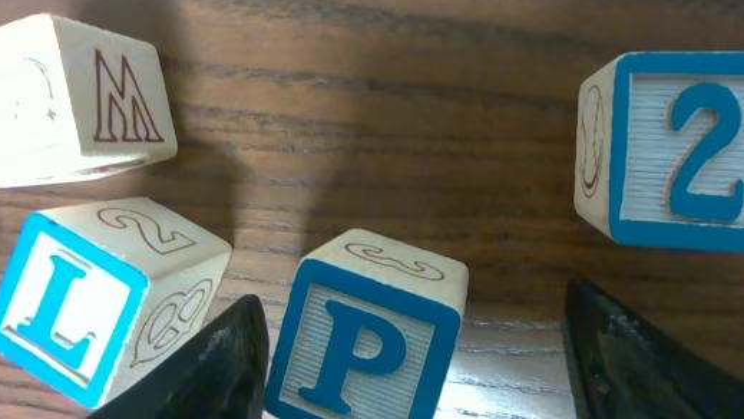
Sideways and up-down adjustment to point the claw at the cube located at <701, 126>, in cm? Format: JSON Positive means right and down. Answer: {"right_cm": 4.5, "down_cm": -4.7}
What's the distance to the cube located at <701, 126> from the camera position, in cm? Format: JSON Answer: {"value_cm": 6.9}
